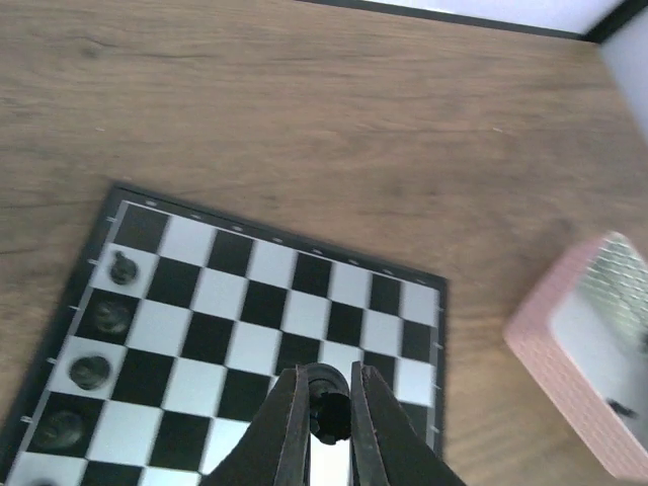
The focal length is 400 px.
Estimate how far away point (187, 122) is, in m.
0.34
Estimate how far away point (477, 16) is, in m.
0.58
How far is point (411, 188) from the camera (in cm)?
39.7
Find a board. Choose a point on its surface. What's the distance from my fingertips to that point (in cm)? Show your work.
Where the fingertips would meet: at (330, 390), depth ≈ 9.5 cm
Board: at (235, 299), depth ≈ 28.1 cm
Ahead = object depth - fingertip depth = 28.1 - 9.5 = 18.6 cm
Right of the fingertips ≈ -6.6 cm
Down from the fingertips ≈ 0.3 cm
Total distance = sqrt(ahead^2 + right^2 + down^2) = sqrt(18.6^2 + (-6.6)^2 + 0.3^2) = 19.7 cm
